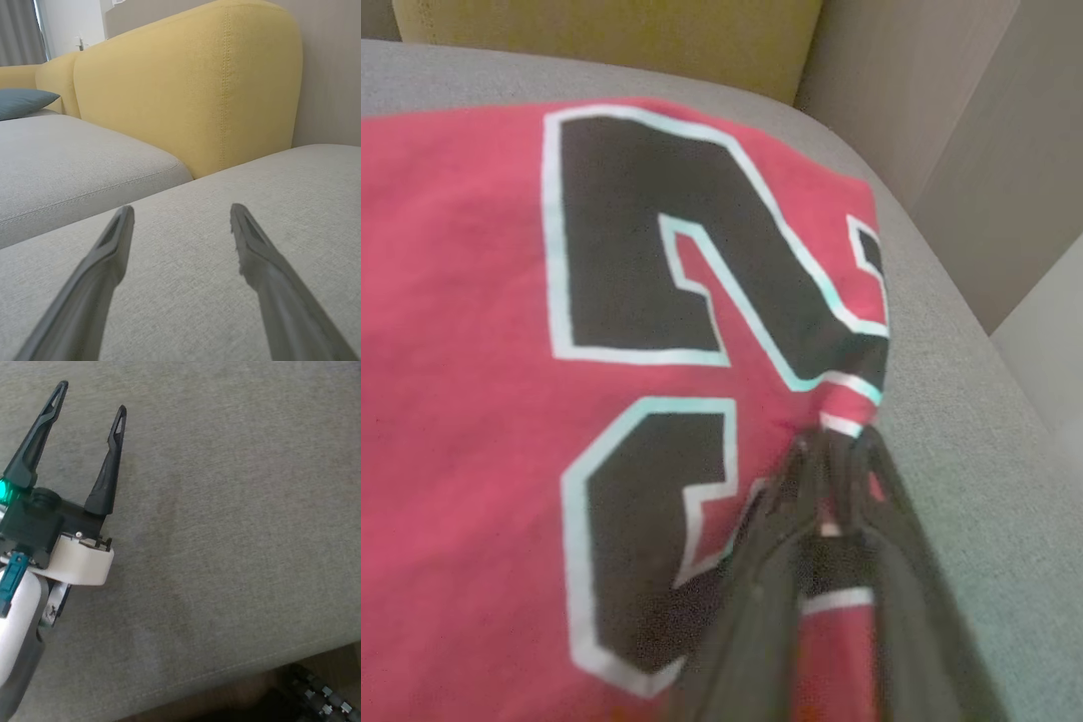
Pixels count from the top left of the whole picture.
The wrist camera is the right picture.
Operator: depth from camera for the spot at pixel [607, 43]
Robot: 38.9 centimeters
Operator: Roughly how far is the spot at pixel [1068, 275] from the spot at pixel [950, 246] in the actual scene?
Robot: 15.3 centimeters
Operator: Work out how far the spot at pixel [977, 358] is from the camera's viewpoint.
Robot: 20.9 centimeters
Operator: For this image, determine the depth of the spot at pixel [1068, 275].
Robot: 44.2 centimeters
